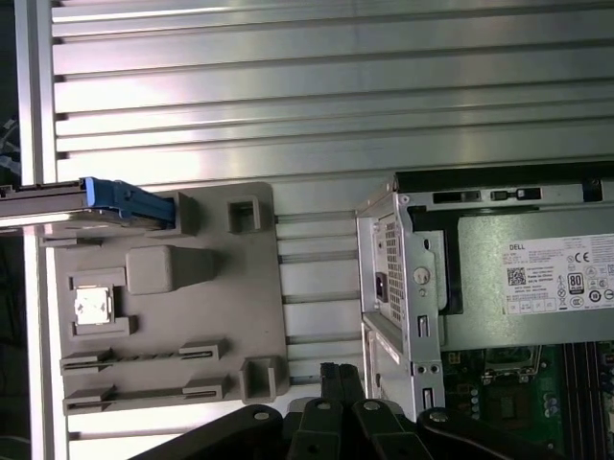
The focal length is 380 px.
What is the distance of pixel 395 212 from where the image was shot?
211mm

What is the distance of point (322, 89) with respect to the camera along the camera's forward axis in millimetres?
380

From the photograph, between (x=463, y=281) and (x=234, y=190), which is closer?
(x=463, y=281)

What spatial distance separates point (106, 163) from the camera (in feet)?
1.24

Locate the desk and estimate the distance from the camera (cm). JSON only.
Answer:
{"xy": [287, 77], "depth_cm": 38.0}

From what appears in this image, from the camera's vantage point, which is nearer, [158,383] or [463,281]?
[463,281]

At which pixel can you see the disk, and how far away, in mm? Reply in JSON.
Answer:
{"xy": [120, 201], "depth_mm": 234}

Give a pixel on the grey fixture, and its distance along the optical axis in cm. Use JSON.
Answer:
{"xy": [162, 335], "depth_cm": 36.5}

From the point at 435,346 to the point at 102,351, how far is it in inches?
12.29

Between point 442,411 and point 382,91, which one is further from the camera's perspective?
point 382,91

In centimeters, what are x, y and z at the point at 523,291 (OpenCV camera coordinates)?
(12.4, 3.3, 21.5)

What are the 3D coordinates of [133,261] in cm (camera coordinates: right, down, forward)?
(-10.5, 1.6, 22.9)

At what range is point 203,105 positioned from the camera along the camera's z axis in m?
0.38

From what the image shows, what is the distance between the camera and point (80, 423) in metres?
0.37

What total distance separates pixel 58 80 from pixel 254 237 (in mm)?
260

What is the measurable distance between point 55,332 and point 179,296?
0.427 ft

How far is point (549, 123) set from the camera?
1.237 feet

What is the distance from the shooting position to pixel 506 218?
0.22m

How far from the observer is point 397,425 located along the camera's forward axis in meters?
0.10

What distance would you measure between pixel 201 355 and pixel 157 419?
0.09 m
